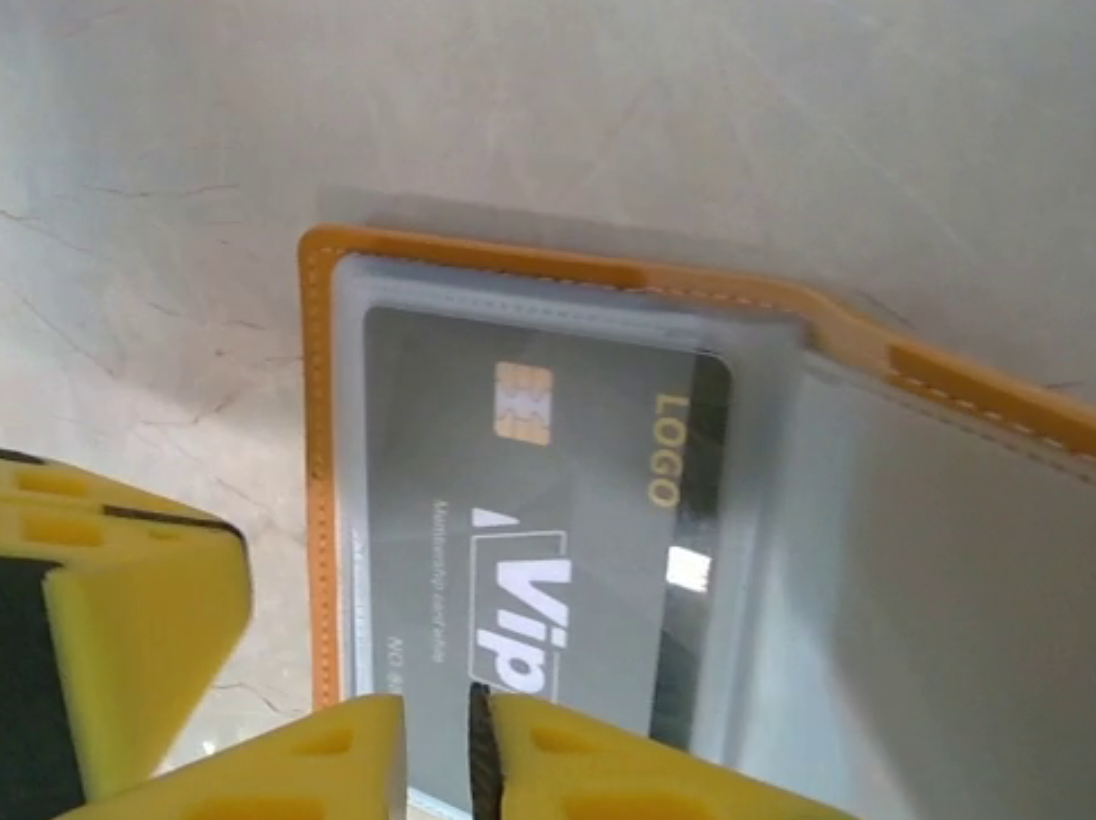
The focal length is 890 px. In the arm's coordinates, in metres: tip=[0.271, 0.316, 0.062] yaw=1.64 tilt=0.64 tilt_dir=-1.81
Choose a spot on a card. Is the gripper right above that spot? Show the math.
Card: at (550, 516)
Where the gripper would land: (599, 594)
Offset right in the picture ≈ -0.008 m
Offset up in the picture ≈ 0.011 m
Picture right, in the arm's axes = (cos(yaw), sin(yaw)) = (cos(1.64), sin(1.64)) = (-0.069, 0.998)
Picture up, in the arm's axes = (-sin(yaw), cos(yaw)) = (-0.998, -0.069)
Move = offset right · picture right + offset up · picture up = -0.008 · (-0.069, 0.998) + 0.011 · (-0.998, -0.069) = (-0.010, -0.009) m
Goal = tip + move = (0.271, 0.316) + (-0.010, -0.009) = (0.261, 0.307) m
Length of the move = √((-0.010)² + (-0.009)²) = 0.013 m
Lined up (within 0.02 m)? 0.013 < 0.02, so yes
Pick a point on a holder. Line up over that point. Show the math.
Holder: at (322, 448)
Where the gripper would land: (599, 594)
Offset right in the picture ≈ -0.055 m
Offset up in the picture ≈ 0.010 m
Picture right, in the arm's axes = (cos(yaw), sin(yaw)) = (cos(1.64), sin(1.64)) = (-0.069, 0.998)
Picture up, in the arm's axes = (-sin(yaw), cos(yaw)) = (-0.998, -0.069)
Move = offset right · picture right + offset up · picture up = -0.055 · (-0.069, 0.998) + 0.010 · (-0.998, -0.069) = (-0.006, -0.056) m
Goal = tip + move = (0.271, 0.316) + (-0.006, -0.056) = (0.265, 0.260) m
Length of the move = √((-0.006)² + (-0.056)²) = 0.056 m
Lined up before moving (within 0.02 m)? 0.056 ≥ 0.02, so no
